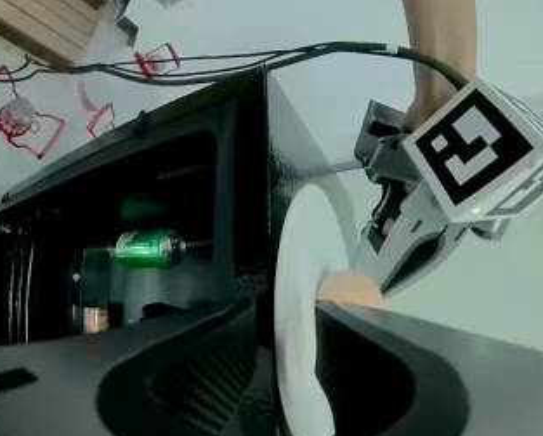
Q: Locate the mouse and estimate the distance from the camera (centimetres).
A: This image doesn't seem to have a mouse in it.
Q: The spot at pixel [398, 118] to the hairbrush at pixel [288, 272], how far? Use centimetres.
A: This photo doesn't show any hairbrush.
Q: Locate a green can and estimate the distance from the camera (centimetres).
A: [139, 244], 38.9 centimetres
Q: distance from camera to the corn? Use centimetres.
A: The camera can't see the corn from here.
